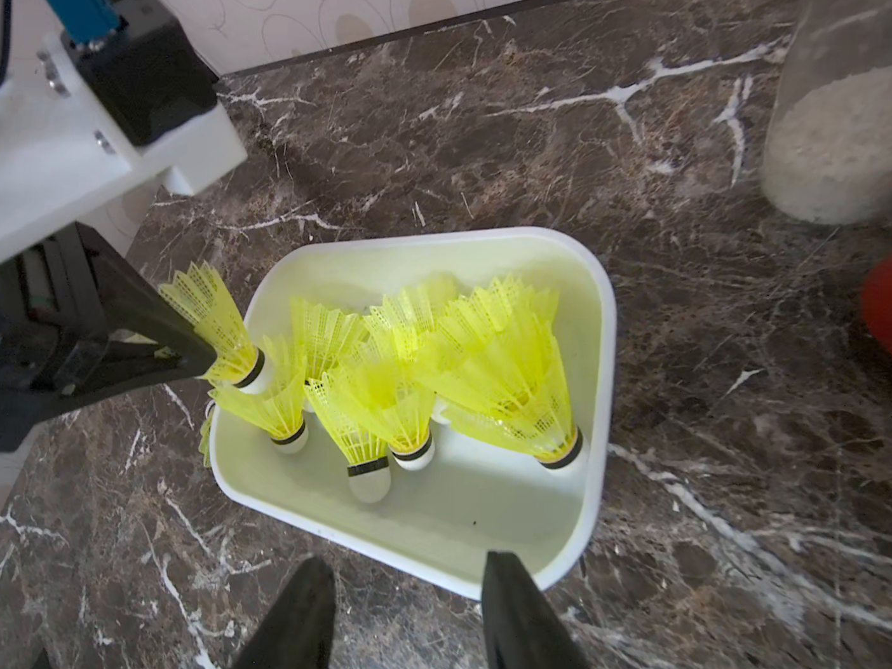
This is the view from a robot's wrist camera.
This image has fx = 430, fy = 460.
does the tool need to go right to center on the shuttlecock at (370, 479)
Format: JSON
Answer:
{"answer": false}
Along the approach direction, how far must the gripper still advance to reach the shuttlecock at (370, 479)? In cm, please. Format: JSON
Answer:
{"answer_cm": 13.6}
